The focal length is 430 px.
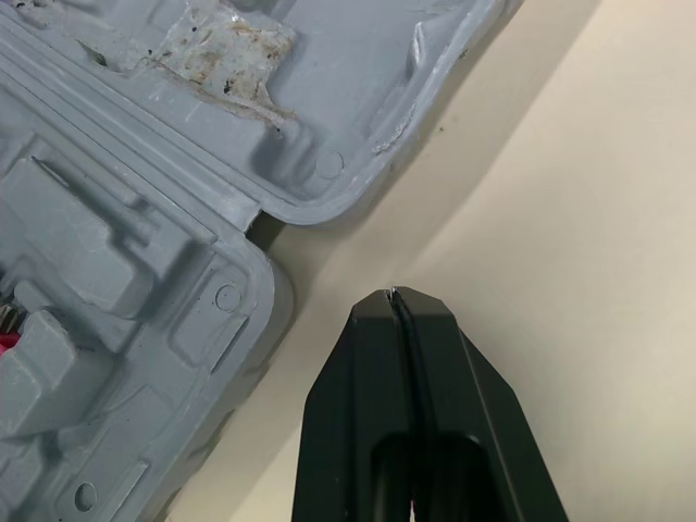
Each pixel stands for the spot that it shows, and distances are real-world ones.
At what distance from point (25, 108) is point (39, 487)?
0.121m

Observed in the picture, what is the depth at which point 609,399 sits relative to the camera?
95 millimetres

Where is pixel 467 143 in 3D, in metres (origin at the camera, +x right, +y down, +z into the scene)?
(0.031, -0.032, 0.116)

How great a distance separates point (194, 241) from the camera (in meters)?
0.118

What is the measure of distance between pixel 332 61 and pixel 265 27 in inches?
0.99

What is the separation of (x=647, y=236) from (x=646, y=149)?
0.072ft

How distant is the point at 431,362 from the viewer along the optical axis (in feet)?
0.217

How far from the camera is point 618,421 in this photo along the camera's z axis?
93mm

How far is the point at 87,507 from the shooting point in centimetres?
11.9

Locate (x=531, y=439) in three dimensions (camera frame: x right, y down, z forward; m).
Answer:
(0.026, 0.025, 0.061)

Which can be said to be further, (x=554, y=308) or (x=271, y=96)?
(x=271, y=96)

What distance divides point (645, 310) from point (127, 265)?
13.0 cm

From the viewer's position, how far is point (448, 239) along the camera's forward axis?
0.368 ft

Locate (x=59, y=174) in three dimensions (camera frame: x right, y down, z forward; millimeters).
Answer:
(-92, -28, 134)

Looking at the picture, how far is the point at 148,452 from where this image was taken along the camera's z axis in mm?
102

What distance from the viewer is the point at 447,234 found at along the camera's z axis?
11.2 cm

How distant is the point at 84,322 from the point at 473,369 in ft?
0.371

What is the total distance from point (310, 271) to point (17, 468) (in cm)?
10.2

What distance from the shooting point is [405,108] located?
0.098 meters

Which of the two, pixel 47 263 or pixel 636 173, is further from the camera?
pixel 47 263
